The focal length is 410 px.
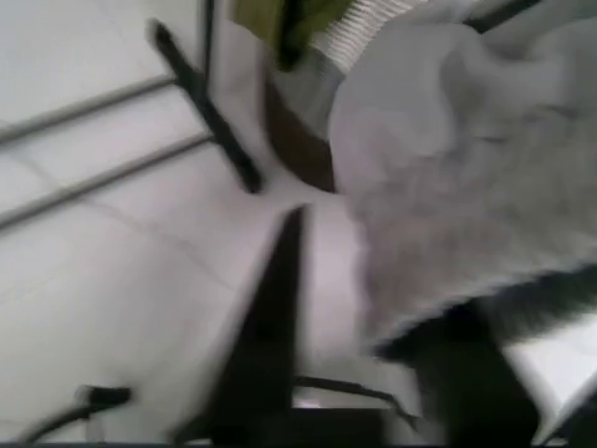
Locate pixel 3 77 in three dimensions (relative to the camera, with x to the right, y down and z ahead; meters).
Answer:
(-0.528, -0.262, 0.735)

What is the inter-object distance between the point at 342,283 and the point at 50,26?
75.1cm

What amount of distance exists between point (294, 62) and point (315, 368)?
500 mm

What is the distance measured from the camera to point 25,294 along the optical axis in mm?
636

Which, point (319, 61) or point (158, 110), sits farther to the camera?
point (158, 110)

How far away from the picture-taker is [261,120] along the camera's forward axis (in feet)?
2.624

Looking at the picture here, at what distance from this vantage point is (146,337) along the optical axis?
2.149 feet

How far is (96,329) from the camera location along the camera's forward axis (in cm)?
64.3

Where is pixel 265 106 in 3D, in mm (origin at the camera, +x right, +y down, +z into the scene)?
(-58, -215, 739)

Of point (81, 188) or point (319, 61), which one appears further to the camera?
point (81, 188)

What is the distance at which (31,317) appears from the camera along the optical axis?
62.8 centimetres

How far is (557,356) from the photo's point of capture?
831mm

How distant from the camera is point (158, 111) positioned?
2.571 feet

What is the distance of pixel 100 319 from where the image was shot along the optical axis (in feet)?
2.131

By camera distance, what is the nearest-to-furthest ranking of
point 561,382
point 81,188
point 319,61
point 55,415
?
point 319,61 < point 55,415 < point 81,188 < point 561,382

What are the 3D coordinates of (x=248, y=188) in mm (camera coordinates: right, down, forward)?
(-94, -67, 772)

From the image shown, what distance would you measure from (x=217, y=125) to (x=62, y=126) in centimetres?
27.0

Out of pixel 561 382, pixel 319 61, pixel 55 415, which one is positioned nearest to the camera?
pixel 319 61

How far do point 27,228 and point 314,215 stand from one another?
48.9 centimetres

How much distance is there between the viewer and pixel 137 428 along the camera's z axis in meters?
0.608

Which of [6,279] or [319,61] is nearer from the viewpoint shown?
[319,61]

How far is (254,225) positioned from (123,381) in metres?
0.333

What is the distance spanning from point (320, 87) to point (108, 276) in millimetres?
454
